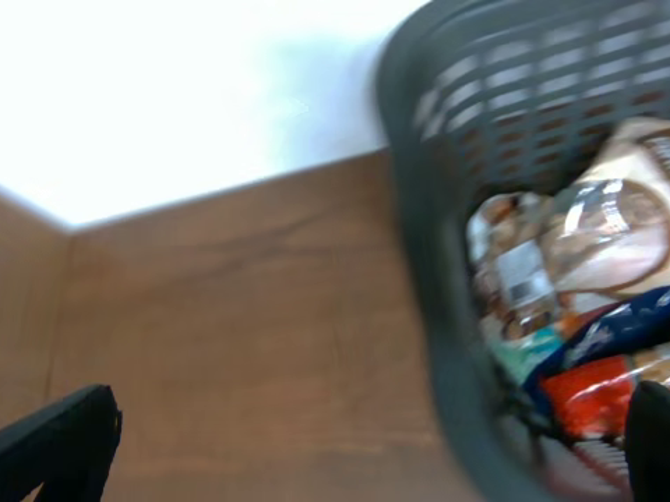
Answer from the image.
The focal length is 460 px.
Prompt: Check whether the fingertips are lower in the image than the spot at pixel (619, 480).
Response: nope

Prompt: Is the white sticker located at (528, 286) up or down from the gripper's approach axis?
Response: down

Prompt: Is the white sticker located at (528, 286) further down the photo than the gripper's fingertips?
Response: nope

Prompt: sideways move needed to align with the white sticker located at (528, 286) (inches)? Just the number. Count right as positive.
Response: +6.3

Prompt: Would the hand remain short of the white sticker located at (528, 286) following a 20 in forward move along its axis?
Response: nope

